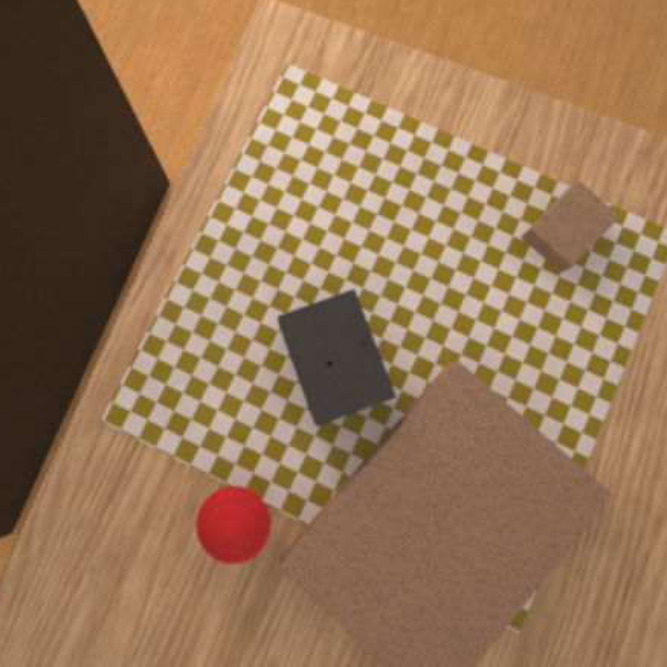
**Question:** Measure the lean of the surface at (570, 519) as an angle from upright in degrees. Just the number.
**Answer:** 90

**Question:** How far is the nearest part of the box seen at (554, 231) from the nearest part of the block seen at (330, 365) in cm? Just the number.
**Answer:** 19

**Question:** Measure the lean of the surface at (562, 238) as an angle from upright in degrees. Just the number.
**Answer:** 90

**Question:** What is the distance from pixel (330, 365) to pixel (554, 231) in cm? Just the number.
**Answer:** 26

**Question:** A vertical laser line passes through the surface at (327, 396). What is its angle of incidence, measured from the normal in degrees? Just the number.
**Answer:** 0

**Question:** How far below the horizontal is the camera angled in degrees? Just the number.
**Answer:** 81

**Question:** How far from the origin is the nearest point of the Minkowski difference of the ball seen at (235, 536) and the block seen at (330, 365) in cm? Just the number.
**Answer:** 8

